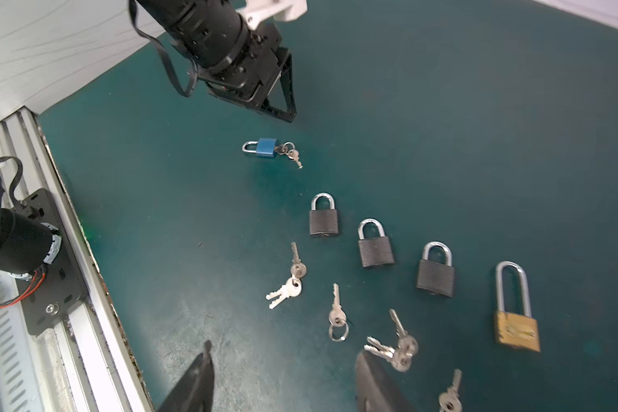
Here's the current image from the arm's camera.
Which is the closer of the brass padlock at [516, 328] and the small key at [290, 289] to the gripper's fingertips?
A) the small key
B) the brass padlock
A)

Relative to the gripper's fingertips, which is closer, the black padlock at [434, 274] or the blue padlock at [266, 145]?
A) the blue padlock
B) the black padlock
B)

